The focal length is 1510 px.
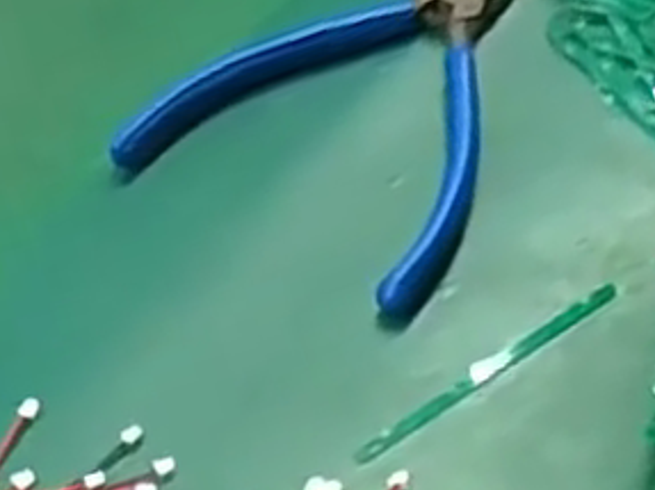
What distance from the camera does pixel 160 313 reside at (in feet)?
1.36

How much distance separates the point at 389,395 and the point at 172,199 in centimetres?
9.5

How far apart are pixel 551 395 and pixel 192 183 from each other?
4.95 inches

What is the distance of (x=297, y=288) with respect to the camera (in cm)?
41.9

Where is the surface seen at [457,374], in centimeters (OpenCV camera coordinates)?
(3.5, 3.5, 40.0)

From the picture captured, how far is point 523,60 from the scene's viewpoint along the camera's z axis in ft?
1.55

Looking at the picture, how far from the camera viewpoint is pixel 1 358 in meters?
0.41

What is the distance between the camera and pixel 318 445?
383 millimetres

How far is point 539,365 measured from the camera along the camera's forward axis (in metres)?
0.40

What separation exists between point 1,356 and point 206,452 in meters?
0.07

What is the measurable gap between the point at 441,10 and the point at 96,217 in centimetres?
12.8

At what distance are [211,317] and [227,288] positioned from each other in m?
0.01

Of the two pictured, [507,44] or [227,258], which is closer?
[227,258]

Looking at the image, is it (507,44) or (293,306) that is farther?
(507,44)

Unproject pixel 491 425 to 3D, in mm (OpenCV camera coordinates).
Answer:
(42, 47, 388)

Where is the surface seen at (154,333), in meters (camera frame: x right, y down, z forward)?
(-0.047, 0.024, 0.410)

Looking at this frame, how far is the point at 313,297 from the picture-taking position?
0.42 meters

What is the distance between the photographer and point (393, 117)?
0.46 metres

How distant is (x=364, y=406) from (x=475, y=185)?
82 millimetres

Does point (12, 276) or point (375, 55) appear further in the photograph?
point (375, 55)

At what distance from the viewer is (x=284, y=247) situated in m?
0.43
